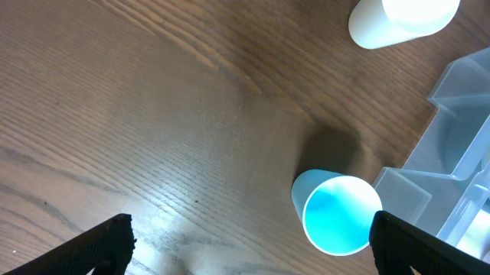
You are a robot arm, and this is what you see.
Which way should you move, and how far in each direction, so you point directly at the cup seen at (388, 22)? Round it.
Right: 13 cm; up: 7 cm.
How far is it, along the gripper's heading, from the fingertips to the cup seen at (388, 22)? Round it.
Roughly 18 cm.
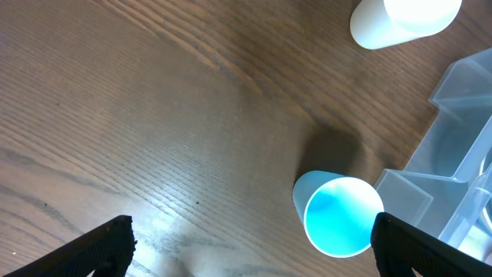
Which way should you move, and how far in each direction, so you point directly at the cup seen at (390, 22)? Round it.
Right: 13 cm; up: 7 cm.
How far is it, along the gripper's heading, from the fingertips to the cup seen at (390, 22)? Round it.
Roughly 18 cm.
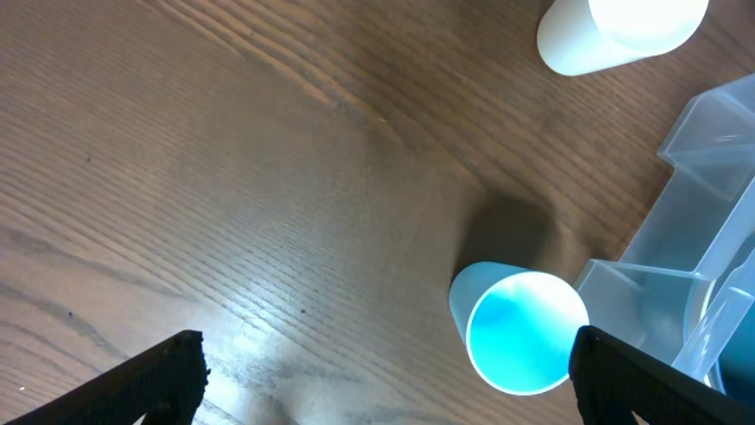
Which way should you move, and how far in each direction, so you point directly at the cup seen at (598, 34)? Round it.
Right: 13 cm; up: 7 cm.
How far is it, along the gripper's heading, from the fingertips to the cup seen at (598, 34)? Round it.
Roughly 18 cm.
